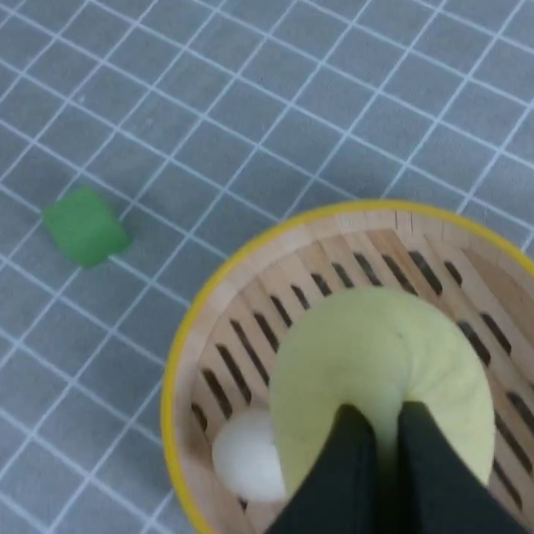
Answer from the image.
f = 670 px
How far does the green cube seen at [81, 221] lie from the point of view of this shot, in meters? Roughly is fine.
0.44 m
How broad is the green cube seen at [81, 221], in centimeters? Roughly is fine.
4 cm
